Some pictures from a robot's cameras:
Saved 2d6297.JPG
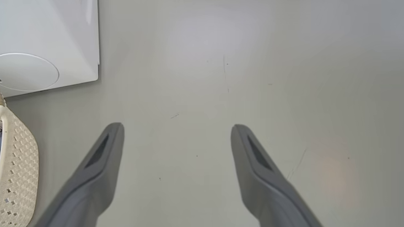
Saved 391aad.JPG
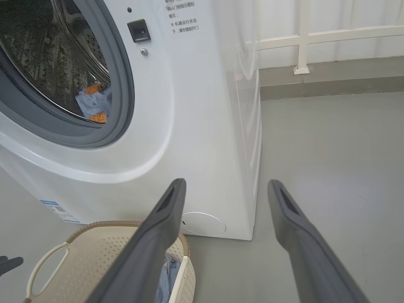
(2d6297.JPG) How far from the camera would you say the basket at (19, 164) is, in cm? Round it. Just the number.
34
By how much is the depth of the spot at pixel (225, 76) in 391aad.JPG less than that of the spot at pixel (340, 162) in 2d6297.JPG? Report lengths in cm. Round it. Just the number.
20
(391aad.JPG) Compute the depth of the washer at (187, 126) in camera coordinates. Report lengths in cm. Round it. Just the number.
28
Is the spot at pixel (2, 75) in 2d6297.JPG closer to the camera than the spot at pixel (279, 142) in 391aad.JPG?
Yes
